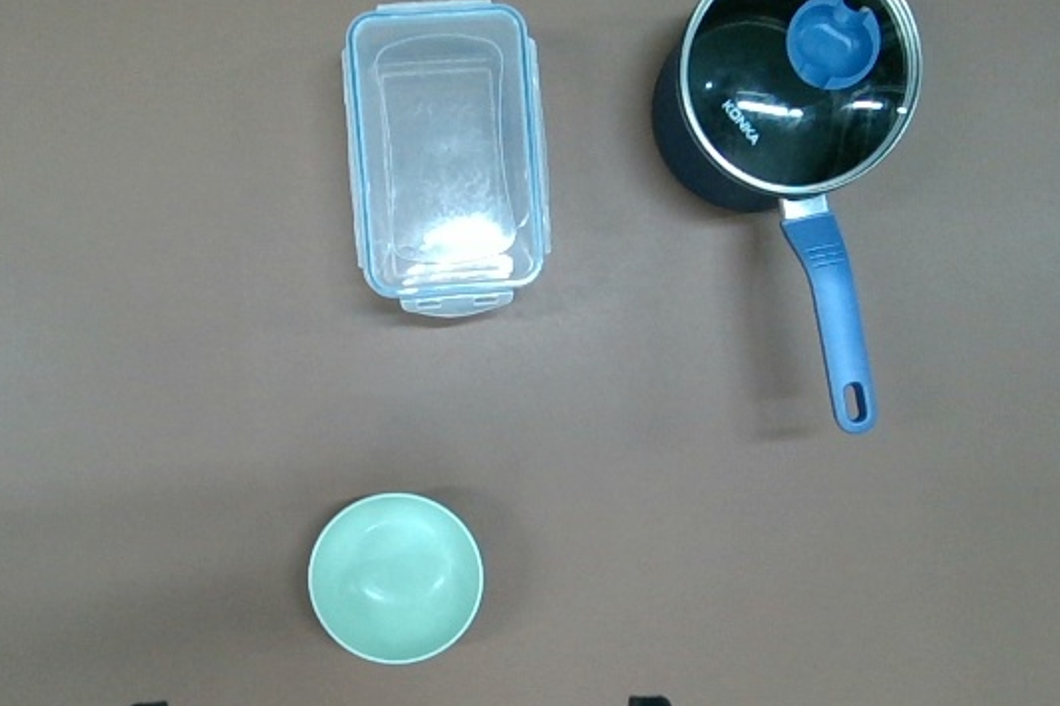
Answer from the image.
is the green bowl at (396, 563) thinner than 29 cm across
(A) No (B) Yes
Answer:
B
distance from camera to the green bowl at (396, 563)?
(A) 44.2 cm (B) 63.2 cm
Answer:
B
